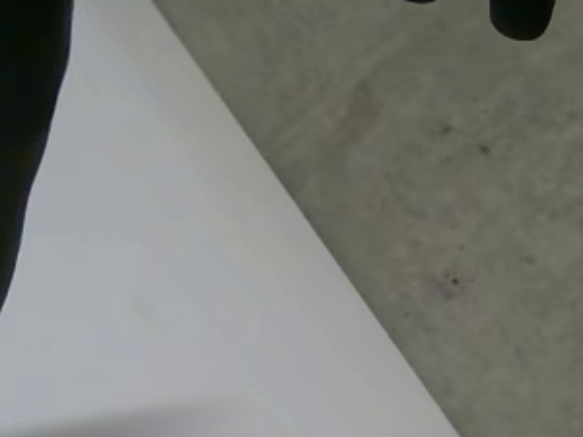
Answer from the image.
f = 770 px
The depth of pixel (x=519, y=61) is 26.0 inches.
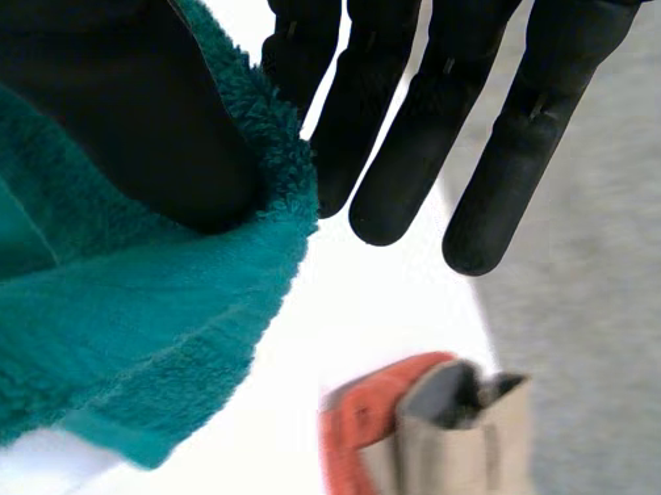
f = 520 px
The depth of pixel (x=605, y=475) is 27.2 inches.
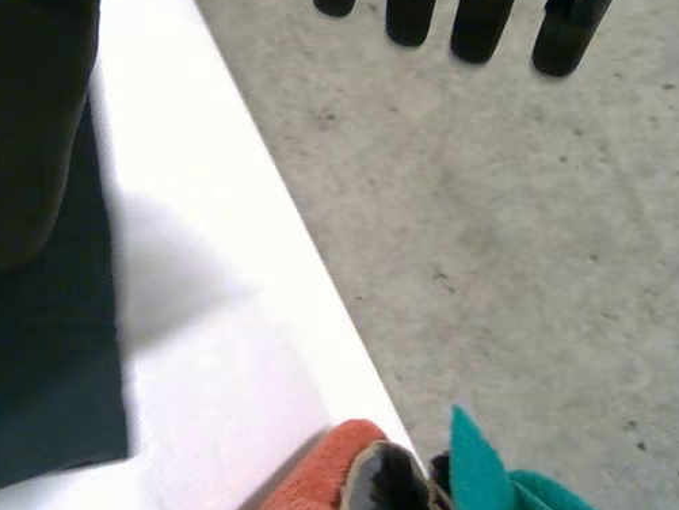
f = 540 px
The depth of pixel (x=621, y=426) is 21.4 inches.
